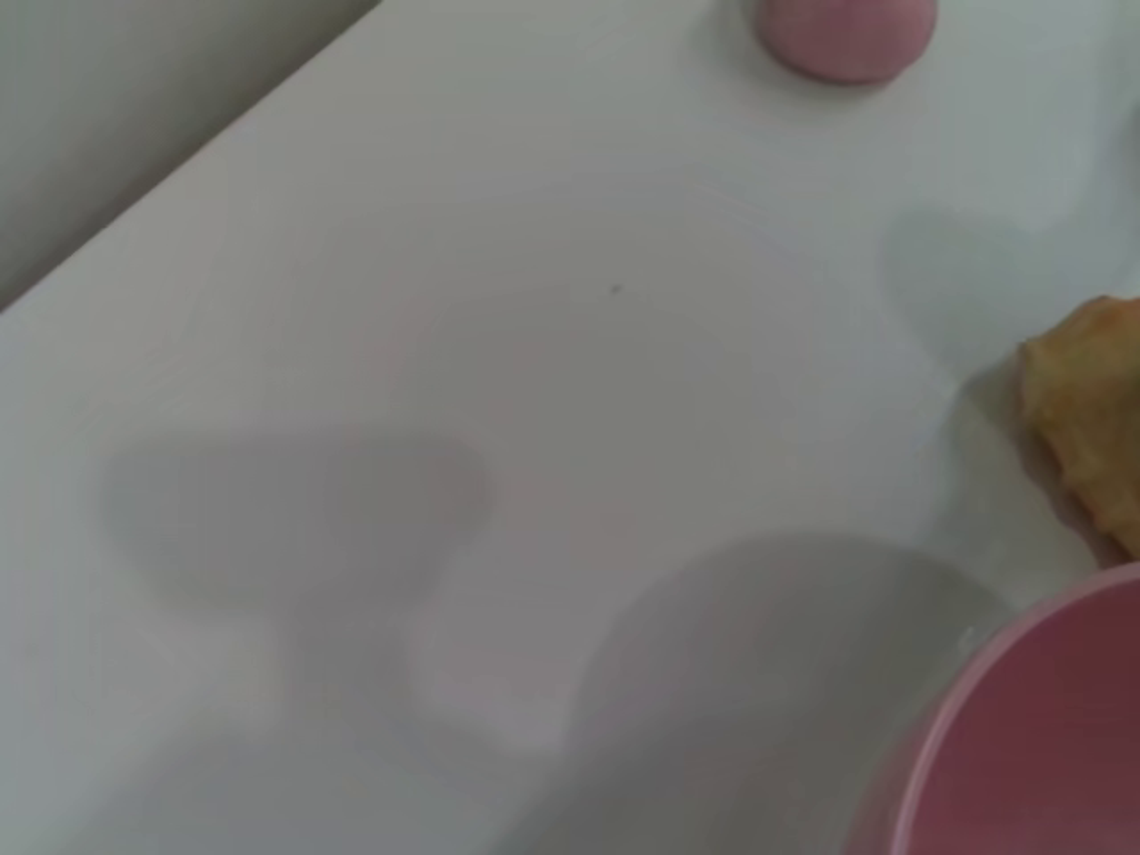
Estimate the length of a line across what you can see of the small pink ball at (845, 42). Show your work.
Actual size ~ 5.6 cm
Endpoints: (761, 42), (928, 42)
Size in pixels = 928 - 761 = 167 px
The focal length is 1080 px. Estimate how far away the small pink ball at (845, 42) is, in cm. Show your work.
Depth = focal length * actual size / size in pixels = 1080 * 5.6 / 167 = 36.2 cm
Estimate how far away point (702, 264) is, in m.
0.36
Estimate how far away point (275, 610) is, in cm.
30.5
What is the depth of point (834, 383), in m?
0.34
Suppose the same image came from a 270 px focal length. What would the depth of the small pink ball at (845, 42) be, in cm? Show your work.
Depth = focal length * actual size / size in pixels = 270 * 5.6 / 167 = 9.1 cm
